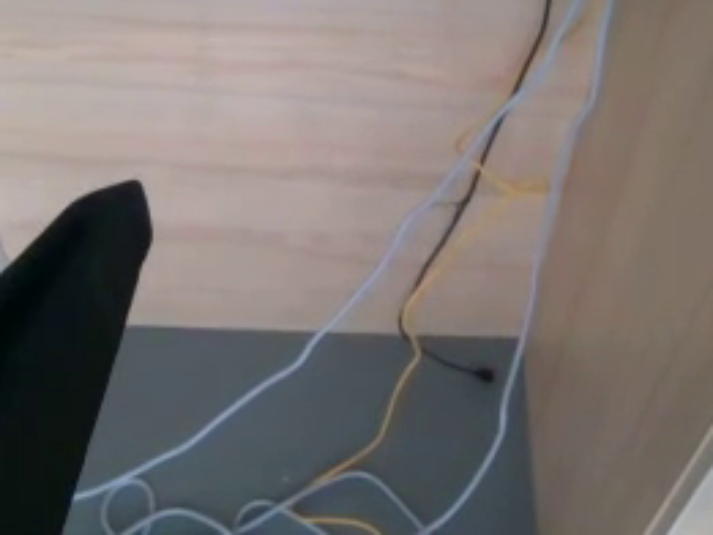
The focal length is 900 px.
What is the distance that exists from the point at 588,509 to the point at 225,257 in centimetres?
58.5

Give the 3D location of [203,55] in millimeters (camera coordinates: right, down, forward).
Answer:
(-159, -226, 986)

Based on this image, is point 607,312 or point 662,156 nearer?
point 662,156

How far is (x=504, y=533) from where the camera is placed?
114.9 centimetres

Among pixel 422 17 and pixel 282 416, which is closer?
pixel 422 17

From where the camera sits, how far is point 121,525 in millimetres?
1173

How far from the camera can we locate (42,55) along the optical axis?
997mm

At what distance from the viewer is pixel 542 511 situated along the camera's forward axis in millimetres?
1129

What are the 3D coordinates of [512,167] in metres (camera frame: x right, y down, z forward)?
(0.187, -0.117, 1.056)

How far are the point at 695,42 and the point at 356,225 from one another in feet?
1.888

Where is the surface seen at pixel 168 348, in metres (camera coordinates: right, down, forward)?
(-0.259, 0.114, 1.319)

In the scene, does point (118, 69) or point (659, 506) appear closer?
point (659, 506)

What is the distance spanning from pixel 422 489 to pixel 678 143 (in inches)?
25.57

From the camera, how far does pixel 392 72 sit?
0.979 m

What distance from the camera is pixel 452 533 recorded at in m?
1.150

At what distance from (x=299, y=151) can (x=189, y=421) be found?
414 millimetres

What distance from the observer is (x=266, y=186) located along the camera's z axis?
112.5cm

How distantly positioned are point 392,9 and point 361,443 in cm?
58.3

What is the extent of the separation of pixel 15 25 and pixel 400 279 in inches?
21.98

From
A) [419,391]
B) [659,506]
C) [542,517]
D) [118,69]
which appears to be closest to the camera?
[659,506]

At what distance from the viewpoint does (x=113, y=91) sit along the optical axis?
1.031 m

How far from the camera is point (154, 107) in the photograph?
3.428 ft

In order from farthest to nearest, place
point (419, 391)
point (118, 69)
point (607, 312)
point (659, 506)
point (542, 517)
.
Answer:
point (419, 391) > point (542, 517) > point (118, 69) > point (607, 312) > point (659, 506)
